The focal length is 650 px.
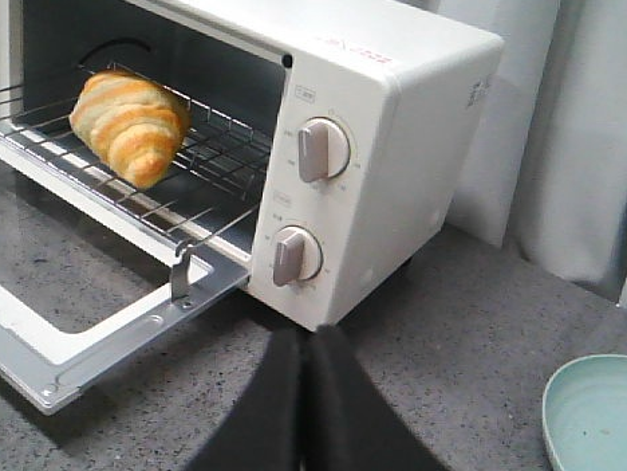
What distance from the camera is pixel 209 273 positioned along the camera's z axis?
456 millimetres

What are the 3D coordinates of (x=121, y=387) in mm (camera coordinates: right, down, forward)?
(-117, 92, 406)

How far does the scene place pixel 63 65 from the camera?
1.870ft

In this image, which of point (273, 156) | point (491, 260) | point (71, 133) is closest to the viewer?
point (273, 156)

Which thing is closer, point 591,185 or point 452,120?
point 452,120

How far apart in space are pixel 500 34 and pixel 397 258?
24.0 centimetres

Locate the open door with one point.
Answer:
(27, 293)

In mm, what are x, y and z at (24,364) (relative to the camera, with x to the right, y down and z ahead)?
(-153, 68, 354)

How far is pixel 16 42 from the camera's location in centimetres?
52.9

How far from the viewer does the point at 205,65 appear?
62.3 cm

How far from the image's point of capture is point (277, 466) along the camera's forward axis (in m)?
0.07

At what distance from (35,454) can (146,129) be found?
8.53 inches

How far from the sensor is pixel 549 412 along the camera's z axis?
448 millimetres

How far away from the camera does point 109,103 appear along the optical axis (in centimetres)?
46.7

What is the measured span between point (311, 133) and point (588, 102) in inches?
13.25

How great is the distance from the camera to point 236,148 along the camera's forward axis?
627mm

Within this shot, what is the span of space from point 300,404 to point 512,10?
568 mm

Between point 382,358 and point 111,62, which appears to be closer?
point 382,358
